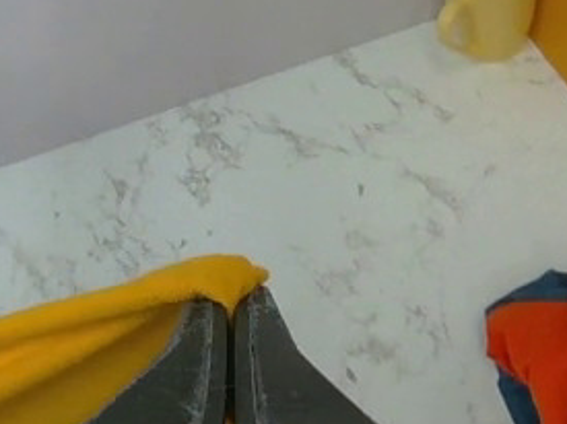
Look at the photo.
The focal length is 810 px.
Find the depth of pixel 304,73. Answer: Around 82.0 cm
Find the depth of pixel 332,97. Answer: Around 79.3 cm
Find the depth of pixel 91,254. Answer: Around 75.6 cm
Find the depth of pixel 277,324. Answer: Around 12.2 cm
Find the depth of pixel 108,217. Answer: Around 77.7 cm
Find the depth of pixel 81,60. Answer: Around 76.6 cm
